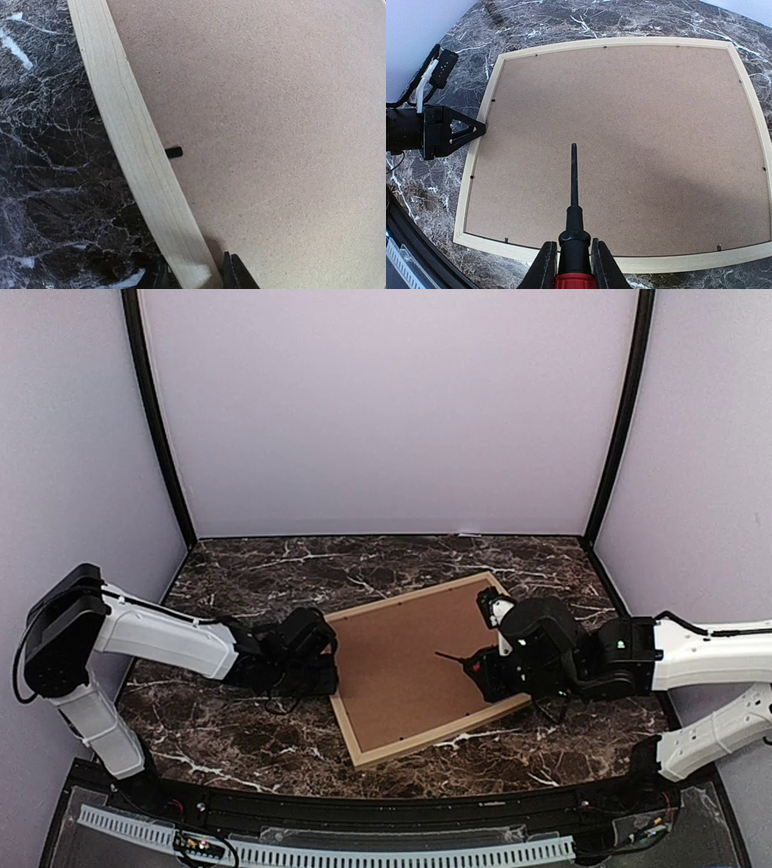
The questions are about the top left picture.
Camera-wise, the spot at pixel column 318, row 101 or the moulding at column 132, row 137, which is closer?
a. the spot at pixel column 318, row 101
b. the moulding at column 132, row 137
b.

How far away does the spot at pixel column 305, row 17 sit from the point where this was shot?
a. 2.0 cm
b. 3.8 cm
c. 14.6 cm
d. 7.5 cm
c.

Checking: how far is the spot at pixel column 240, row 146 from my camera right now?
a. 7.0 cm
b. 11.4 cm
b.

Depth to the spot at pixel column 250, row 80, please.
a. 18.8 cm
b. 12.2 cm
b.

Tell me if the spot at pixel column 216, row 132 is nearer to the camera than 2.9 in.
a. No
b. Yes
a.

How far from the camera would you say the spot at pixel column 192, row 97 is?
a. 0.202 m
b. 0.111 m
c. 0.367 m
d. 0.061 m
b.

